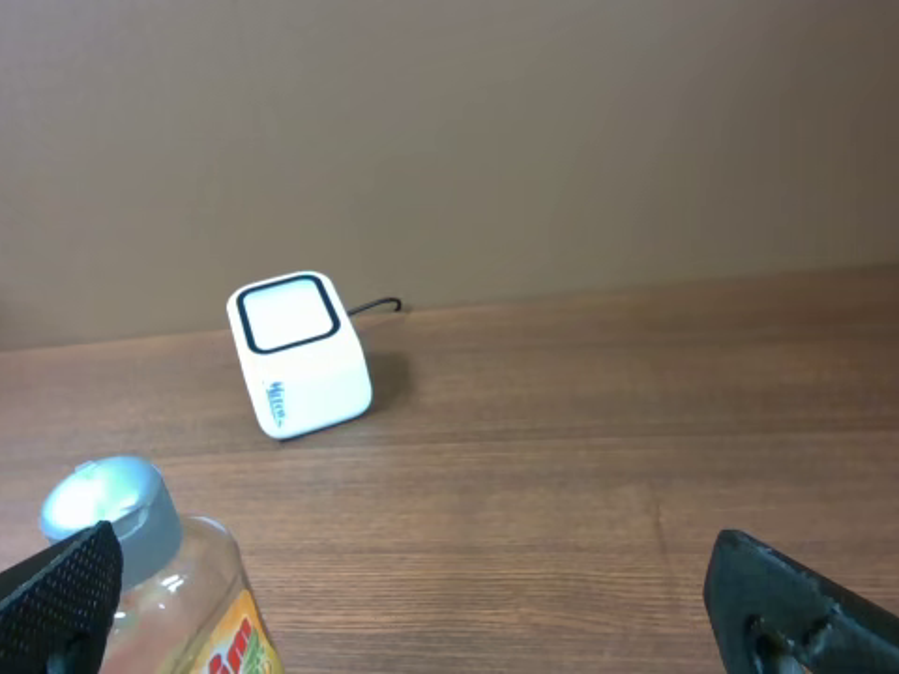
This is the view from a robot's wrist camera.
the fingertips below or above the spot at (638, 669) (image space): Above.
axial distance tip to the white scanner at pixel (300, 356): 33.1 cm.
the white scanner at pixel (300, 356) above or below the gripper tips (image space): Above.
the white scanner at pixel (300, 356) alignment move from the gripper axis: 8.6 cm left; 13.0 cm down.
